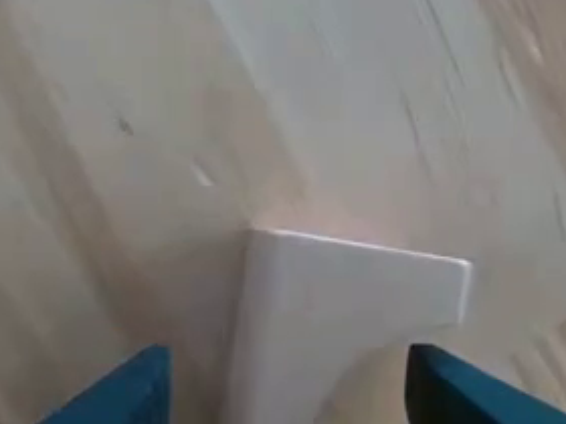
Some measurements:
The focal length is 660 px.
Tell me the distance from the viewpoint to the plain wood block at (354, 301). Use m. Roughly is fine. 0.12 metres
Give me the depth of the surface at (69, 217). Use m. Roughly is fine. 0.12 metres
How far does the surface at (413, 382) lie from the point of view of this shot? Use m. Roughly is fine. 0.10 metres
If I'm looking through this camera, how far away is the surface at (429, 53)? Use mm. 127 millimetres
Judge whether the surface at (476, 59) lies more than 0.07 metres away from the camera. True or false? true
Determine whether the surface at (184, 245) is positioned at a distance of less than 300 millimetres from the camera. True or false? true
